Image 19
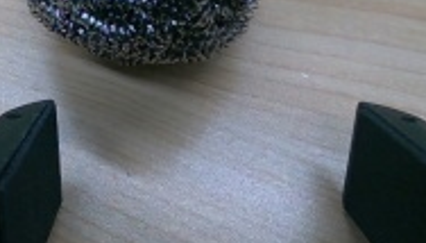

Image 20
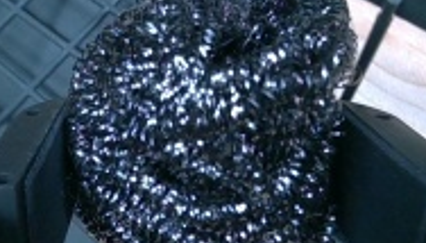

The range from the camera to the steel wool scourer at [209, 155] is 3 inches.
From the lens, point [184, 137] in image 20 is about 3 inches away.
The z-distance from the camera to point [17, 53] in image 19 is 5 inches.
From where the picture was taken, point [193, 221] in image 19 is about 4 inches away.
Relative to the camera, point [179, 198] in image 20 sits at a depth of 3 inches.
